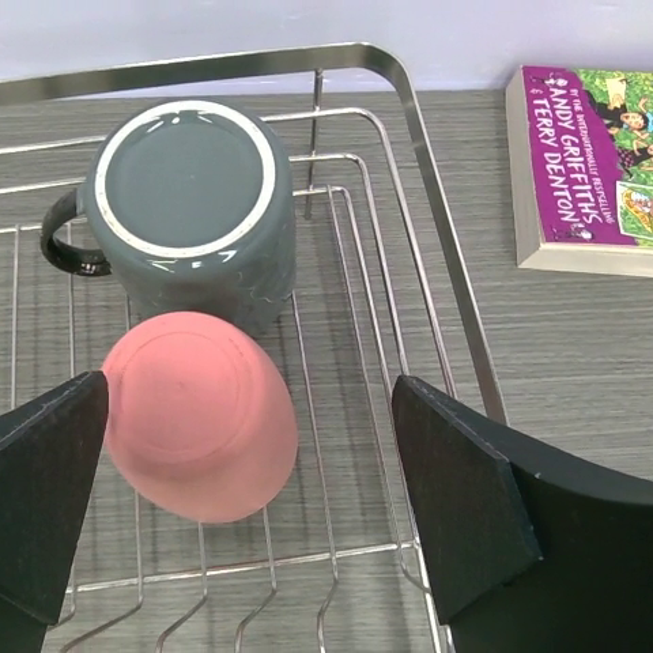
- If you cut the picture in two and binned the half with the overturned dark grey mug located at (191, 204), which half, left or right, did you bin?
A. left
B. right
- A. left
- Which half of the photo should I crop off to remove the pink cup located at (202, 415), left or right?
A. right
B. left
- B. left
